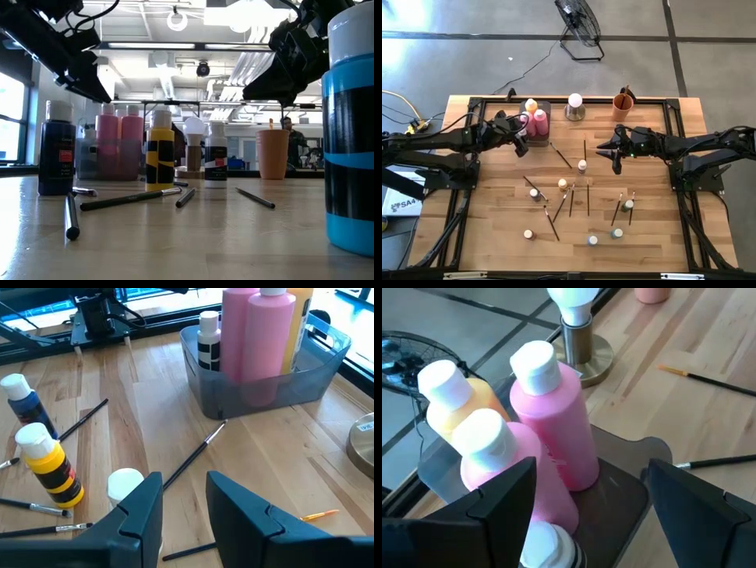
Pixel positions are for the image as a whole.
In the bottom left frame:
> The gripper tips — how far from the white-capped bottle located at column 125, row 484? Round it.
0.08 metres
